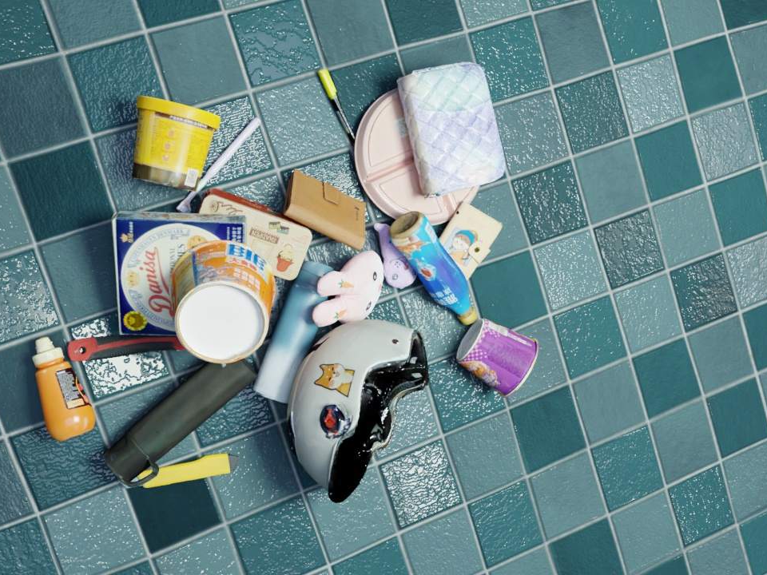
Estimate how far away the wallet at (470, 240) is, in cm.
120.1
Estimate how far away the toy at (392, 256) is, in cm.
117.8
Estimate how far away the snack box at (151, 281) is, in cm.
105.2
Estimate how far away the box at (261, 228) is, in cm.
110.5
